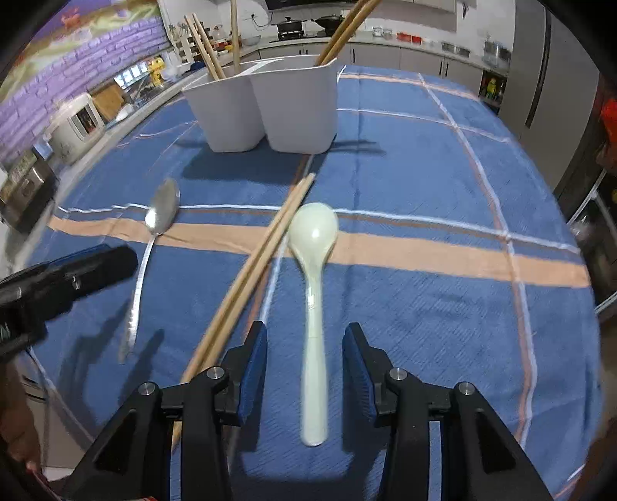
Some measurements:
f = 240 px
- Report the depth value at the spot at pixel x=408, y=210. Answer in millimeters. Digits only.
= 167
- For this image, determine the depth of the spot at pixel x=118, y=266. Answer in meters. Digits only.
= 0.096
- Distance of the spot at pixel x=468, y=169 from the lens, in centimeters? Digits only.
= 18.8
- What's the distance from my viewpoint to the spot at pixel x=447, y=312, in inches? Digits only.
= 4.9
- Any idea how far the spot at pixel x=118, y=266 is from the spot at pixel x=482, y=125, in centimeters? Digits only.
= 46.2
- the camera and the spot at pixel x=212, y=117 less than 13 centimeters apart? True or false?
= False
